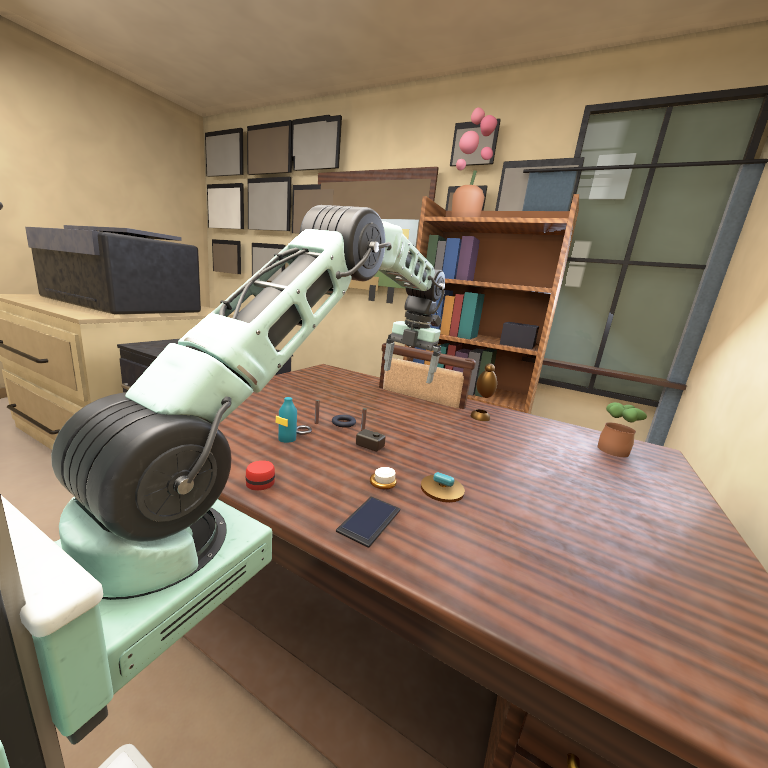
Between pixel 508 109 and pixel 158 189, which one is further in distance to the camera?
pixel 158 189

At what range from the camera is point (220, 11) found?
2.356 meters

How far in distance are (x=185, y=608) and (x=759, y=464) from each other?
1.984 meters

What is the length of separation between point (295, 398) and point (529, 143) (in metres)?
2.622

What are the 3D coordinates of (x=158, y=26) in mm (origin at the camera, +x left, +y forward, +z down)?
(1676, 2575, -2658)

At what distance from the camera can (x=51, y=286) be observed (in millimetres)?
2338

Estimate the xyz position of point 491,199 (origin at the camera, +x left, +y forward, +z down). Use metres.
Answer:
(-0.874, 2.816, -1.500)

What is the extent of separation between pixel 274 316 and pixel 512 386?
275.0cm

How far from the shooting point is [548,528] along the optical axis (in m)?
0.873

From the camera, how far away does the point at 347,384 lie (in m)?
1.883

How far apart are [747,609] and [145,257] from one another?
2.899 metres

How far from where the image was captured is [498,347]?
2.434 meters

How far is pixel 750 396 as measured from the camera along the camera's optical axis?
1.557 metres

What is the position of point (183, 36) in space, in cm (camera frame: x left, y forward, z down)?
(153.9, 265.9, -266.8)

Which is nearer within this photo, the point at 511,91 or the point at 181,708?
the point at 181,708

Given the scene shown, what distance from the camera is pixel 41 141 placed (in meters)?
2.977

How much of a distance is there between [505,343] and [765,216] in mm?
1445

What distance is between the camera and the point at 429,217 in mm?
2479

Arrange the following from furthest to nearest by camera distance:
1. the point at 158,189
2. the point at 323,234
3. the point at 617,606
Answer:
1. the point at 158,189
2. the point at 617,606
3. the point at 323,234

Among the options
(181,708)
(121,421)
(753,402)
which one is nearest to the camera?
(121,421)

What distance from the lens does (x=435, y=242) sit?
2.564 metres

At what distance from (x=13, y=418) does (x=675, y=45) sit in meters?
5.155

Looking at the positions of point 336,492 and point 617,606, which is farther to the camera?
point 336,492
